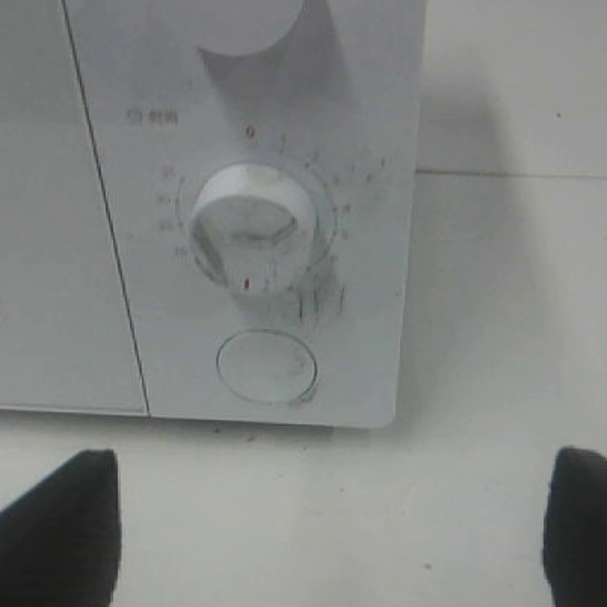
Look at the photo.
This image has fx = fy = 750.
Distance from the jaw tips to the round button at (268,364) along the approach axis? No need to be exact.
0.14 m along the approach axis.
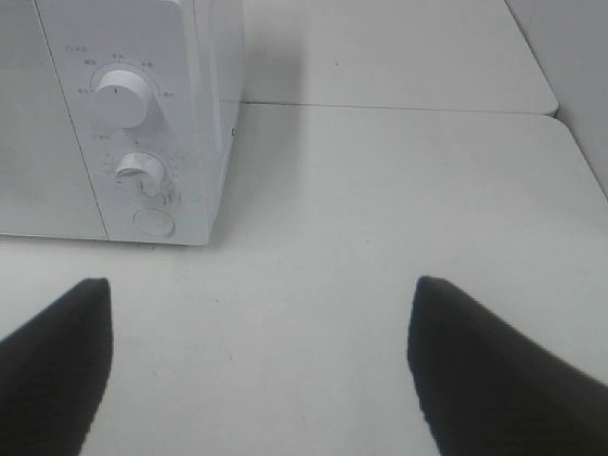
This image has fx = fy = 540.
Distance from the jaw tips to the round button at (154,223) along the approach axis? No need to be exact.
0.33 m along the approach axis.
